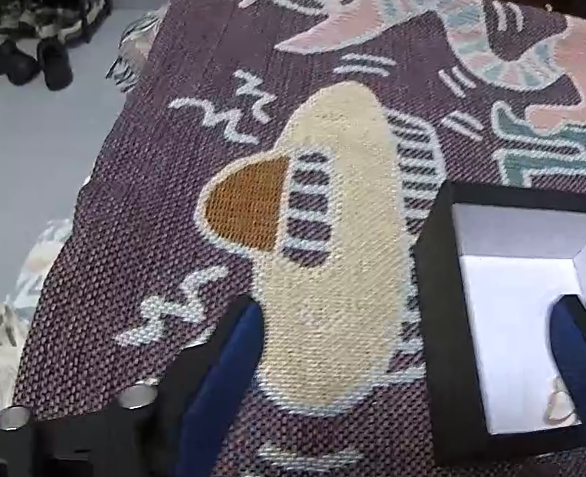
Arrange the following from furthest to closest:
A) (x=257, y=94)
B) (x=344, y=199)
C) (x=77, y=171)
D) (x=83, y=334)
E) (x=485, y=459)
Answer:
(x=77, y=171)
(x=257, y=94)
(x=344, y=199)
(x=83, y=334)
(x=485, y=459)

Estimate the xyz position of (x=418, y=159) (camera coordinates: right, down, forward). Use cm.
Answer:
(7.8, -4.9, 28.4)

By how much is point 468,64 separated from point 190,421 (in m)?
0.36

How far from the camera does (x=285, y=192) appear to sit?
0.864ft

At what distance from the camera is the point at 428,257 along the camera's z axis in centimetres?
21.2

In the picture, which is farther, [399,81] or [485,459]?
[399,81]

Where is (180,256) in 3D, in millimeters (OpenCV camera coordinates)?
(-57, 10, 234)

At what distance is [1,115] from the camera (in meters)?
1.32

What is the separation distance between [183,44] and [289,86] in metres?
0.09

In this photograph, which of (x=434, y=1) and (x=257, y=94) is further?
(x=434, y=1)

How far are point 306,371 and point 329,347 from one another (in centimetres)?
1.6

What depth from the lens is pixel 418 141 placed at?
293 mm

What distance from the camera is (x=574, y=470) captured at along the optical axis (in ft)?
0.58

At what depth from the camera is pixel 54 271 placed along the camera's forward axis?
207 mm

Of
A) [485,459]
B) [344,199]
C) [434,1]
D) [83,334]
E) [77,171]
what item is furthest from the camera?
[77,171]

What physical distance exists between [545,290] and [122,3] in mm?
1887

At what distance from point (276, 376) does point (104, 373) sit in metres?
0.08

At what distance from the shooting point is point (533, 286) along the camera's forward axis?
0.764ft

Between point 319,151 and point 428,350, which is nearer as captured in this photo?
point 428,350

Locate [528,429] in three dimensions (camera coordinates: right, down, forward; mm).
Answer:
(102, 92, 187)

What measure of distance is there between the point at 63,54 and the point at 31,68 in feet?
0.44

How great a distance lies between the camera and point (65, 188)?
1.20 metres

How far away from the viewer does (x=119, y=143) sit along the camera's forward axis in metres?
0.27
